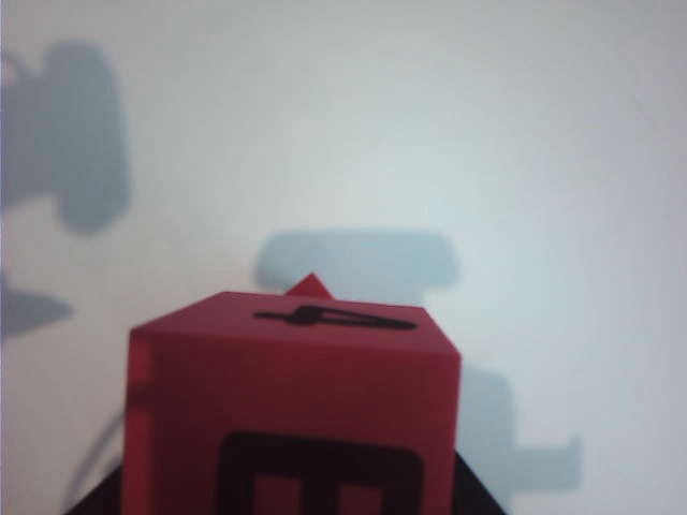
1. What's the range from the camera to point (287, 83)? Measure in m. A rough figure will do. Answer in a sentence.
From where the picture was taken, point (287, 83) is about 0.22 m away.
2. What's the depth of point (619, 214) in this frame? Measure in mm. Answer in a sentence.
Point (619, 214) lies at roughly 221 mm from the camera.
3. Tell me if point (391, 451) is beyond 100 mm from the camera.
No.
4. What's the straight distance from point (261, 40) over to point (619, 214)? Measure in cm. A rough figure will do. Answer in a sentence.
The Euclidean distance from point (261, 40) to point (619, 214) measures 18 cm.
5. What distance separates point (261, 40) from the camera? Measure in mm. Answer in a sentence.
Point (261, 40) lies at roughly 228 mm from the camera.
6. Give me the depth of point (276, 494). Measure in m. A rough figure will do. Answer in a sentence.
The camera is separated from point (276, 494) by 0.08 m.
